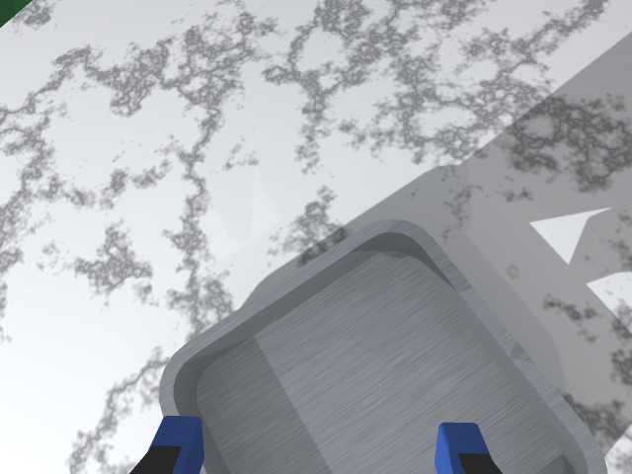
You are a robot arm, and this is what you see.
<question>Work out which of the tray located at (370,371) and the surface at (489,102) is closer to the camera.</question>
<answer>the tray located at (370,371)</answer>
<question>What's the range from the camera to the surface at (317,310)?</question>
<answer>about 7.6 inches</answer>
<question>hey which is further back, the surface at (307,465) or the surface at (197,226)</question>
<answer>the surface at (197,226)</answer>
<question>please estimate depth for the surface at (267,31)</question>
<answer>about 10.0 inches</answer>
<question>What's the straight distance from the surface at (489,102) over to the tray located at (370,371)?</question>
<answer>about 5.2 inches</answer>
